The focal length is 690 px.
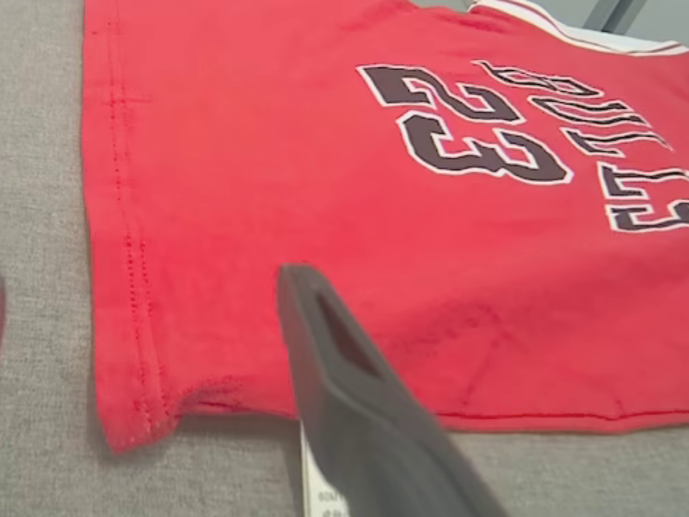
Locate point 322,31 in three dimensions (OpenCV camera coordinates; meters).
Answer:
(-0.011, -0.127, 0.389)

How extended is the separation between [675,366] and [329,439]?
8.68 inches

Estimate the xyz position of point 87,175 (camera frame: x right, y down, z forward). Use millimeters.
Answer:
(-93, -30, 241)

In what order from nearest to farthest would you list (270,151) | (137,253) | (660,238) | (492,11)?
(137,253), (270,151), (660,238), (492,11)

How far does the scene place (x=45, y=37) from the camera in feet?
1.010

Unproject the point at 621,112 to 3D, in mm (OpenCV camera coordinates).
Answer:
(145, -80, 417)

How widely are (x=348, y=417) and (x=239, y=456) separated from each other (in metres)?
0.124

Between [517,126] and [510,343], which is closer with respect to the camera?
[510,343]

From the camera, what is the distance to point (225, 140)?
28.3 cm

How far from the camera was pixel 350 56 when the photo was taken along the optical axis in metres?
0.375

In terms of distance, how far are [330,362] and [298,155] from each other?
211 millimetres

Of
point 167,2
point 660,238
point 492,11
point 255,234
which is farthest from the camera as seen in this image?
point 492,11

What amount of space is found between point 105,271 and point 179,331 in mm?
34

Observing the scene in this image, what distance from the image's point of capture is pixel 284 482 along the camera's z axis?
0.199 meters

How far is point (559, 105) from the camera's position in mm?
406

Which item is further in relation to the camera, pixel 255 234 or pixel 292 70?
pixel 292 70

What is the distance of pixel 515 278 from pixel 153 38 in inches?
7.88

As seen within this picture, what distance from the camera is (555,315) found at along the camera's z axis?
272mm

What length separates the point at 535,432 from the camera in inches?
9.59

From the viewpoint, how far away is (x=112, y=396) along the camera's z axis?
177 mm

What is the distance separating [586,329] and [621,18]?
0.758 metres

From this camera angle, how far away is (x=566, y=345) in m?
0.267

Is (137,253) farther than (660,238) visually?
No
